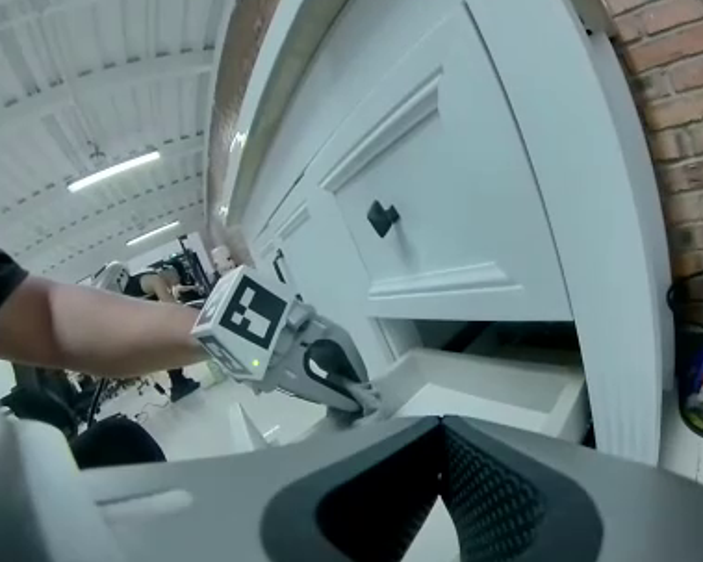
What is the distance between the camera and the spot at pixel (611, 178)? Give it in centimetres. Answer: 9.3 cm from the camera.
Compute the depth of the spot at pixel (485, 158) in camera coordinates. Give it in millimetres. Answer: The spot at pixel (485, 158) sits about 154 mm away.
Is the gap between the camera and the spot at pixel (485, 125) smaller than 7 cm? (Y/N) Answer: N
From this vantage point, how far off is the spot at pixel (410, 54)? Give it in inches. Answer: Roughly 6.5 in from the viewpoint.
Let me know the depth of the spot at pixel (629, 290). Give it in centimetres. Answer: The depth is 10.3 cm.
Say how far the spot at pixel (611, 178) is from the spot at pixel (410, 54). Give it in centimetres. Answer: Estimated: 15.8 cm.
